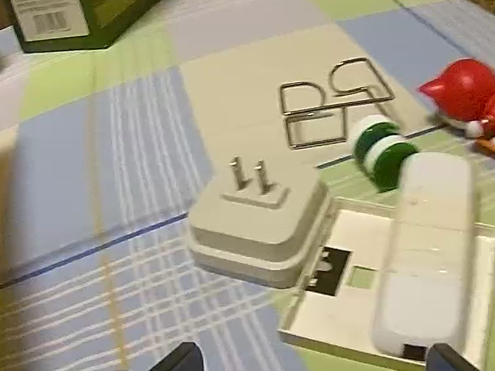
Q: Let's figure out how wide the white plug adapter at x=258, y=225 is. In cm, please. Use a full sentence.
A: The physical width of the white plug adapter at x=258, y=225 comes out to 6.3 cm.
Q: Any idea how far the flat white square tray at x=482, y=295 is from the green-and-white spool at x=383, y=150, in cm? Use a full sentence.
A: The segment joining the flat white square tray at x=482, y=295 and the green-and-white spool at x=383, y=150 has a length of 9.3 cm.
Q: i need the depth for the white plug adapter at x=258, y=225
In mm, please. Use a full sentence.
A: Along the camera's viewing axis, the white plug adapter at x=258, y=225 is 227 mm out.
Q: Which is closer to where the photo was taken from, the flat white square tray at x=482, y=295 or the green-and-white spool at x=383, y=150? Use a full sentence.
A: Of the green-and-white spool at x=383, y=150 and the flat white square tray at x=482, y=295, the one nearer the lens is the flat white square tray.
